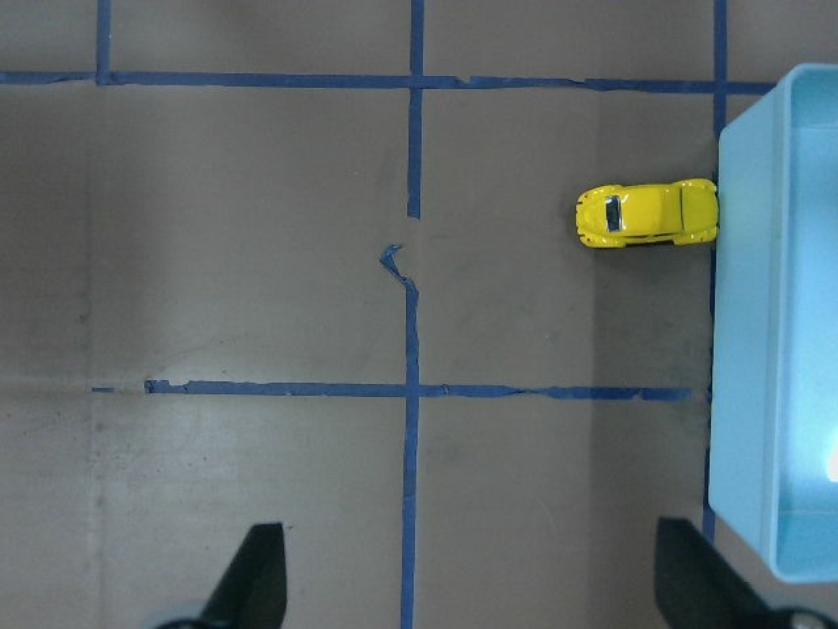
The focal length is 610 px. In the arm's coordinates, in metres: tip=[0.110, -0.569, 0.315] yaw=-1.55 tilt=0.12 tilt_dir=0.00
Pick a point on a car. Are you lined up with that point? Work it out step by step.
Car: at (676, 212)
Going straight down, the gripper lands at: (438, 400)
Offset right in the image ≈ 0.174 m
Offset up in the image ≈ 0.138 m
Image right, in the arm's axes = (cos(yaw), sin(yaw)) = (cos(-1.55), sin(-1.55)) = (0.021, -1.000)
Image up, in the arm's axes = (-sin(yaw), cos(yaw)) = (1.000, 0.021)
Move = offset right * image right + offset up * image up = 0.174 * (0.021, -1.000) + 0.138 * (1.000, 0.021) = (0.142, -0.171) m
Goal = tip + move = (0.110, -0.569) + (0.142, -0.171) = (0.252, -0.740) m
Length of the move = sqrt(0.142^2 + (-0.171)^2) = 0.222 m
Lined up (within 0.02 m)? 0.222 >= 0.02, so no
